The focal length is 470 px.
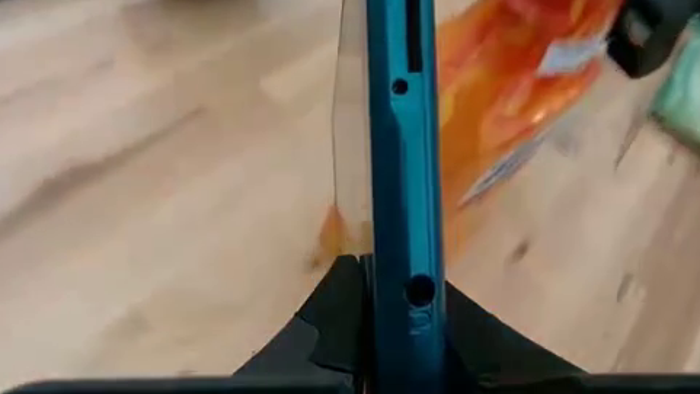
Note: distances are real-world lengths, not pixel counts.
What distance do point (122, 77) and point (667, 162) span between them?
1.489 ft

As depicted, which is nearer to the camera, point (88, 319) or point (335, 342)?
point (335, 342)

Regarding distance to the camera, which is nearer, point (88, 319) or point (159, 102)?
point (88, 319)

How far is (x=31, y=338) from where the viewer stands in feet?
0.756

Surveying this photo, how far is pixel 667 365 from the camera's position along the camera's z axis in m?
0.307

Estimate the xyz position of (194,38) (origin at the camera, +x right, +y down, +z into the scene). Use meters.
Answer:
(-0.123, -0.125, 0.368)

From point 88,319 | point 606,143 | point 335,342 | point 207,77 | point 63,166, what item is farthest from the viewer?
point 606,143

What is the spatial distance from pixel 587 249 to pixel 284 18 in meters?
0.306

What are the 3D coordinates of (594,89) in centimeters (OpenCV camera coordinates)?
(23.5, -10.3, 45.4)

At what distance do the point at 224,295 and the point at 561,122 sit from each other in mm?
321

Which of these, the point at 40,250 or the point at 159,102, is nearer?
the point at 40,250

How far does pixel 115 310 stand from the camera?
0.811 ft

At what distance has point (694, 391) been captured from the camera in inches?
1.38

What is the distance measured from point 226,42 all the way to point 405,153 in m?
0.344

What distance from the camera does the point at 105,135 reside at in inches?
11.92

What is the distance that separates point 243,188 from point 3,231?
135mm

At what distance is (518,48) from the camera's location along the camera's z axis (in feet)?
0.584

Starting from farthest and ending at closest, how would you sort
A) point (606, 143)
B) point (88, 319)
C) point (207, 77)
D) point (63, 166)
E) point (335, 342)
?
point (606, 143) > point (207, 77) > point (63, 166) > point (88, 319) > point (335, 342)

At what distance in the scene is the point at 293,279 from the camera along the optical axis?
280mm

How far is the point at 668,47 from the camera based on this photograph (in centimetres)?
24.6

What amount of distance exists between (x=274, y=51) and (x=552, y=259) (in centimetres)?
26.4

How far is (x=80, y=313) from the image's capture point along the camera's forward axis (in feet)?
0.795

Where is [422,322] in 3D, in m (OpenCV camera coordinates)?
(0.010, 0.017, 0.065)
